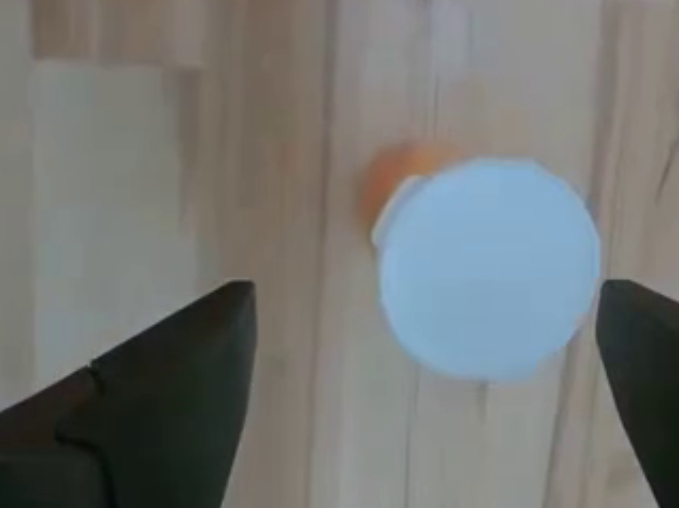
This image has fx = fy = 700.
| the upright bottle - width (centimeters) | 4.5 |
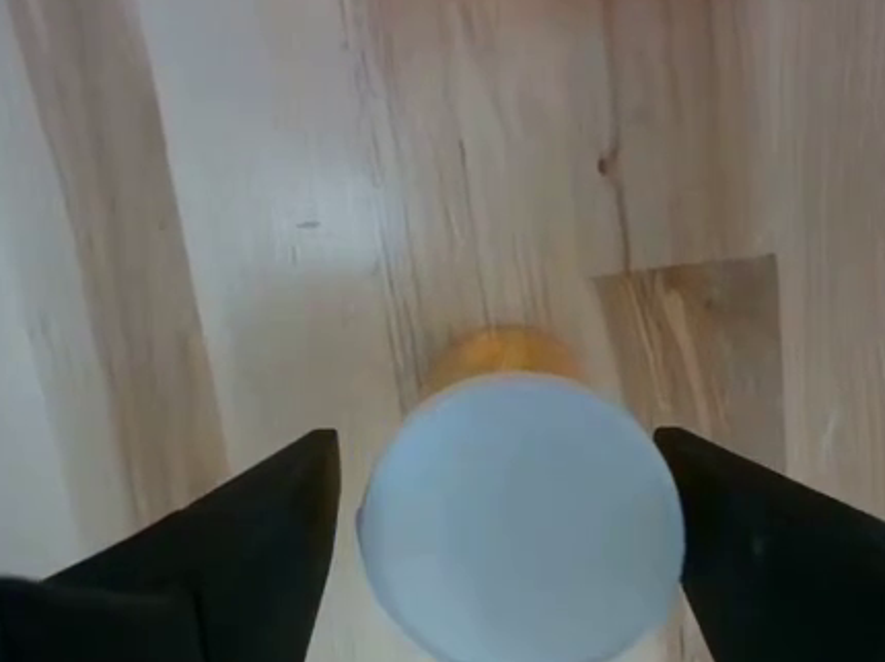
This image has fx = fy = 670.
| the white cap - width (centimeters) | 4.2 |
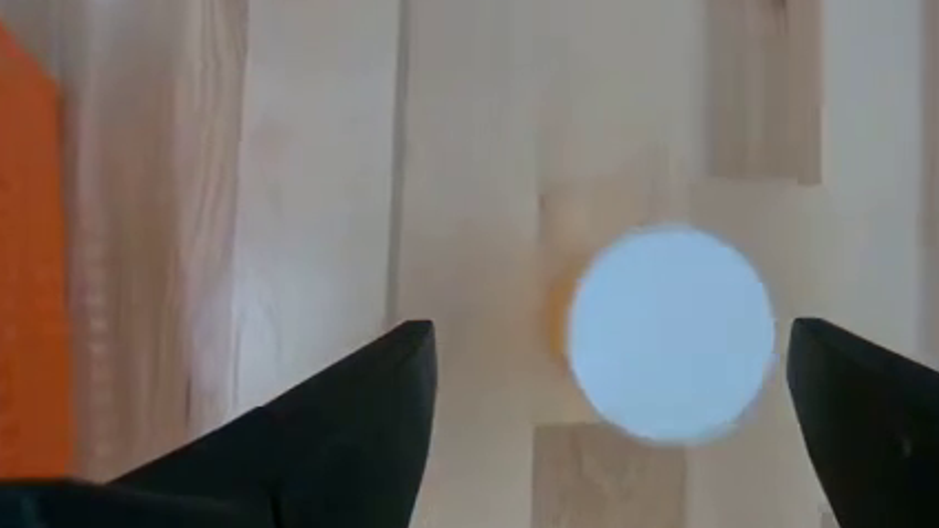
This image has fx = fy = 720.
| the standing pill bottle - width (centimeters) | 4.5 |
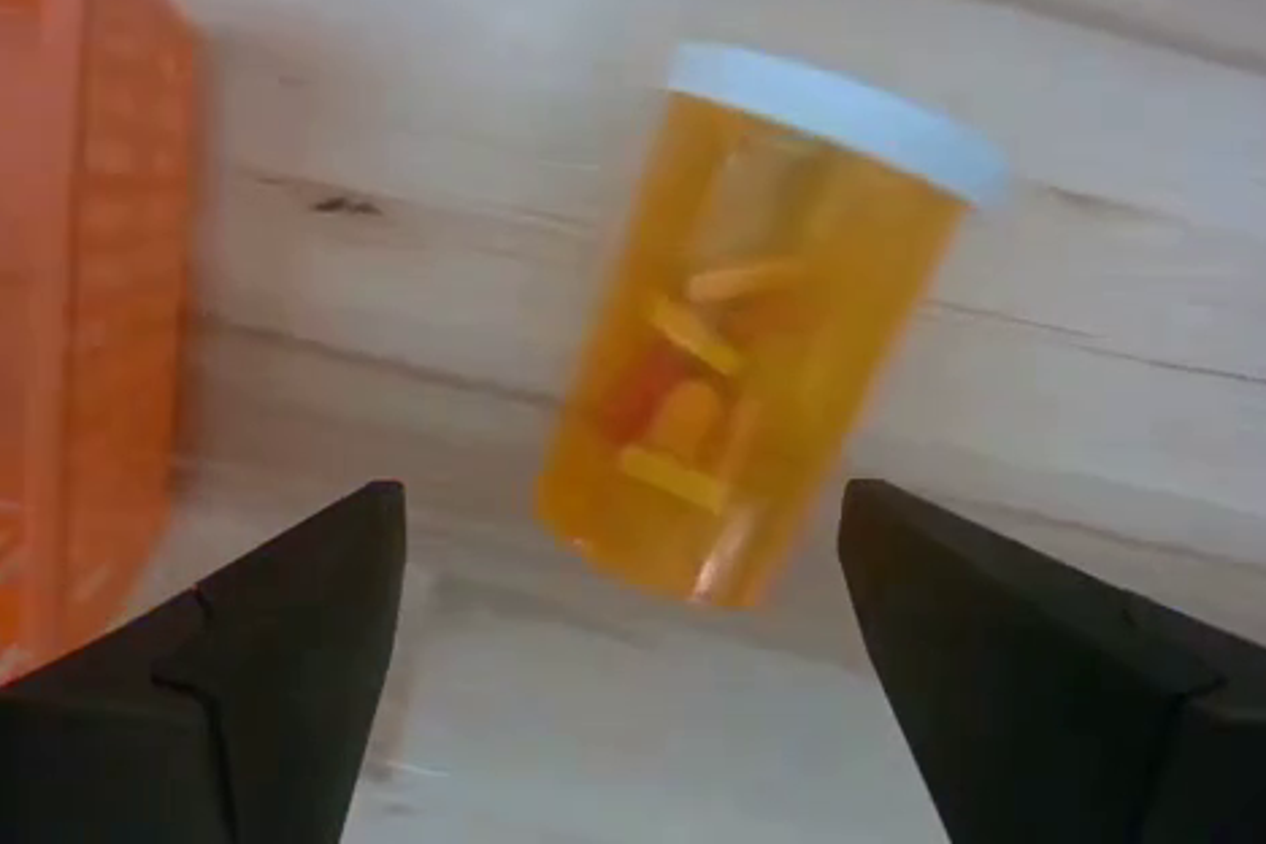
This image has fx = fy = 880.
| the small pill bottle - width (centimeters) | 4.6 |
